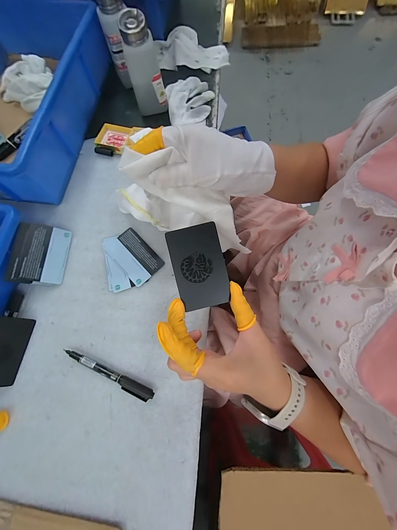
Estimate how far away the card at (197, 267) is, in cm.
22.3
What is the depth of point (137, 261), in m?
0.324
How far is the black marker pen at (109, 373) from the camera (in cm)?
27.5
